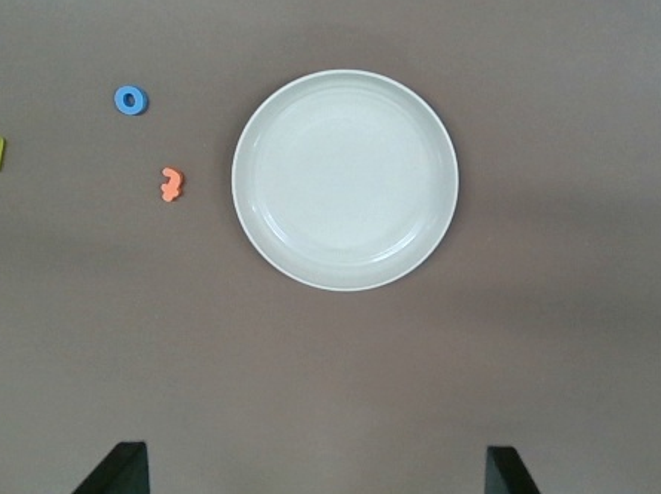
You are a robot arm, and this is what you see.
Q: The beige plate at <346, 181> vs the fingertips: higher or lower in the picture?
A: higher
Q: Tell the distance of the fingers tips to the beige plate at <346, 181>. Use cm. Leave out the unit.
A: 38.1
